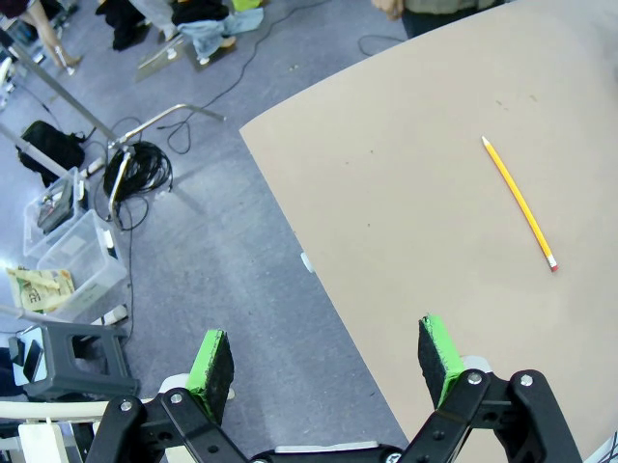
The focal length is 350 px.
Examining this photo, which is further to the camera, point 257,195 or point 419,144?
point 257,195

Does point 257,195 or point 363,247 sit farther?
point 257,195

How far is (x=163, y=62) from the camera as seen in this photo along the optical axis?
2.014 m

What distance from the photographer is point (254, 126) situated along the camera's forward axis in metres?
0.466

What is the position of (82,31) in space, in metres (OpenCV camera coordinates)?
(-2.461, -2.233, 2.783)

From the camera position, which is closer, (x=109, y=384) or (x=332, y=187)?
(x=332, y=187)

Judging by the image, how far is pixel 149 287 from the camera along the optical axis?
4.750 feet

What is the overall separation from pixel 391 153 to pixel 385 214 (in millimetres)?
79

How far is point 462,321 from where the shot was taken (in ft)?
1.059

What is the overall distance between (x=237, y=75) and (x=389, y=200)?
1.693 metres

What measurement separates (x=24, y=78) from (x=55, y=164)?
9.228 feet

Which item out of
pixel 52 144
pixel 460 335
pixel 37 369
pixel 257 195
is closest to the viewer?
pixel 460 335

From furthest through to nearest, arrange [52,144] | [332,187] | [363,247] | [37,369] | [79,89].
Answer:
[79,89] → [52,144] → [37,369] → [332,187] → [363,247]

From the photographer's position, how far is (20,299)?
1.240m

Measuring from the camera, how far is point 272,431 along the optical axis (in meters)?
1.119

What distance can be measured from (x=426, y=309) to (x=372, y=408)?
90.5 centimetres

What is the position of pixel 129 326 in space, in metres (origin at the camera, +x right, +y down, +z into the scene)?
(-0.803, 0.409, 1.403)

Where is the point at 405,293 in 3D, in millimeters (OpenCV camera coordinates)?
(99, 59, 347)

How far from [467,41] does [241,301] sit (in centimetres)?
115.3

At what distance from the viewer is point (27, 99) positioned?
2627 mm

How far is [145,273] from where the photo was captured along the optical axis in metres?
1.478

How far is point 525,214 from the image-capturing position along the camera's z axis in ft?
1.106

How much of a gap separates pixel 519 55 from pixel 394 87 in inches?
8.51
